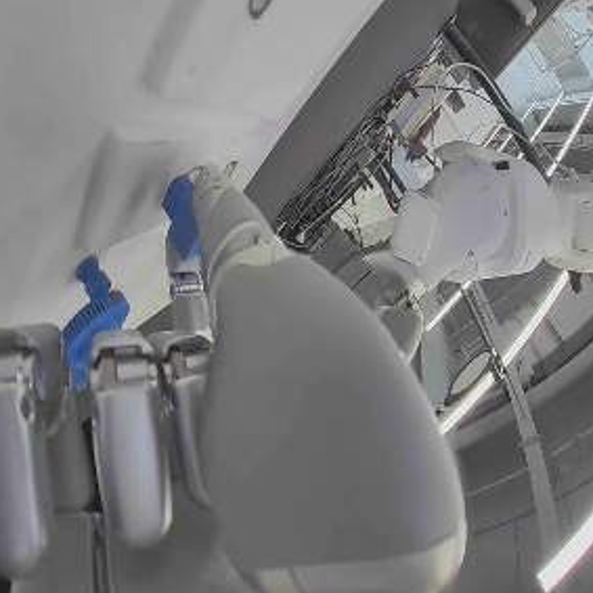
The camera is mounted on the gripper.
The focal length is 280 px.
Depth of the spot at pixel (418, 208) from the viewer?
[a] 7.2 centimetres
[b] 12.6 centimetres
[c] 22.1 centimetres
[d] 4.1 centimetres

c

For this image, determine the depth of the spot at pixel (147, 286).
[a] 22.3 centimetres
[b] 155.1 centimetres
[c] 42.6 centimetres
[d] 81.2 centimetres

a

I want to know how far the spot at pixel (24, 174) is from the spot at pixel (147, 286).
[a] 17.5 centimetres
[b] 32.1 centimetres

a

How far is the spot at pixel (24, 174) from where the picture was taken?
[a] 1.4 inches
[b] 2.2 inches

b

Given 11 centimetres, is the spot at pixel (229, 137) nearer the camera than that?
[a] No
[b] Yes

a

